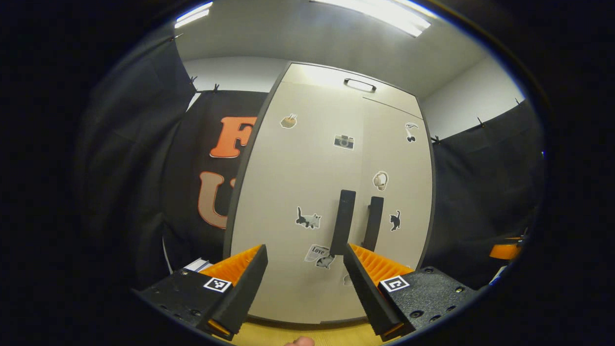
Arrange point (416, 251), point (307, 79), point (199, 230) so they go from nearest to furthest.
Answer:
point (416, 251) < point (307, 79) < point (199, 230)

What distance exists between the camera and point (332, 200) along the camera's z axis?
0.329 metres

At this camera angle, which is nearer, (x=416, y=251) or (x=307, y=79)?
(x=416, y=251)

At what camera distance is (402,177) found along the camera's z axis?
362mm

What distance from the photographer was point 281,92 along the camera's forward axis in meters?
0.400

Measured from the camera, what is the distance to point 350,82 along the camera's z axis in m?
0.442

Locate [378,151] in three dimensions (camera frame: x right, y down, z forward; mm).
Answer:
(184, -64, 376)

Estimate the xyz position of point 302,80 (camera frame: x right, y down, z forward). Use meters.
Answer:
(-0.016, -0.340, 0.425)

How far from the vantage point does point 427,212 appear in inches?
13.33

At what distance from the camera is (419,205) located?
1.133 ft

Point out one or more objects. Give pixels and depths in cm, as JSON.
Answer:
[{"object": "pale grey sticker-dotted cabinet", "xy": [333, 191], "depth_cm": 33.5}]

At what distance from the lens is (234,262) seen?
9.8cm

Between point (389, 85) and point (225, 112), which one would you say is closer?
point (389, 85)

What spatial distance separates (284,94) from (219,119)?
67.0cm

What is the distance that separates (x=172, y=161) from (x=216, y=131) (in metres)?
0.348

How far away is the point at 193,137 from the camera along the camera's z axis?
0.757m

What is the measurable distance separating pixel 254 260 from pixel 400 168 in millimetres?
403

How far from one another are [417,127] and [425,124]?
57 mm
